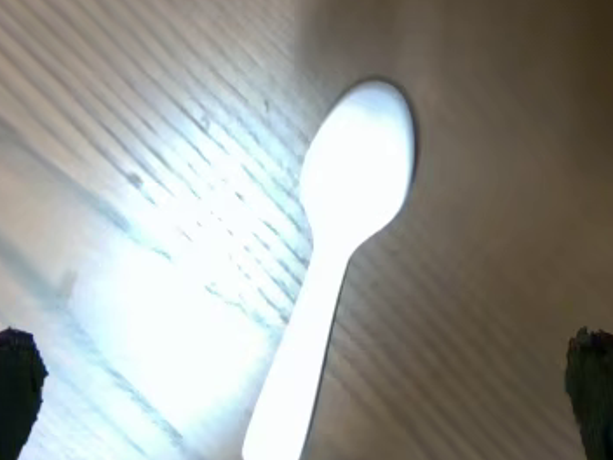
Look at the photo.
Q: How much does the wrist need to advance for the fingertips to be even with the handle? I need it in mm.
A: Estimated 82 mm.
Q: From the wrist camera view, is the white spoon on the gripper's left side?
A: No.
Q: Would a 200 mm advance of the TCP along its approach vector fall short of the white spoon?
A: No.
